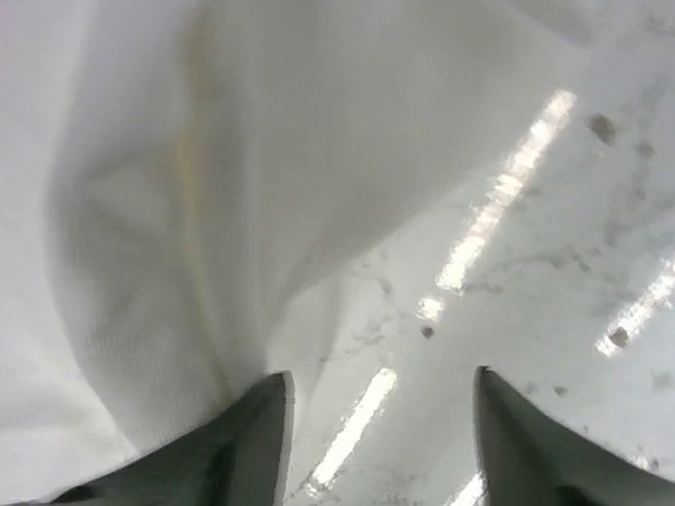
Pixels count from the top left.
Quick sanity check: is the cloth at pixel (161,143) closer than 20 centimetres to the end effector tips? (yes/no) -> Yes
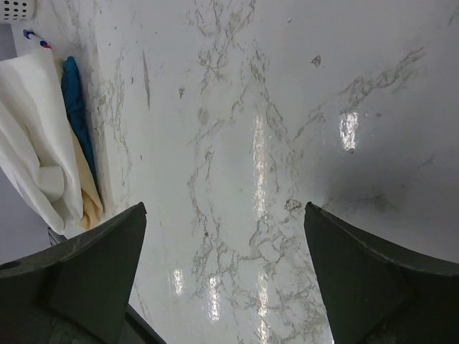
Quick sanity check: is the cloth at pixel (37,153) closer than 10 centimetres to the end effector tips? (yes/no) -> No
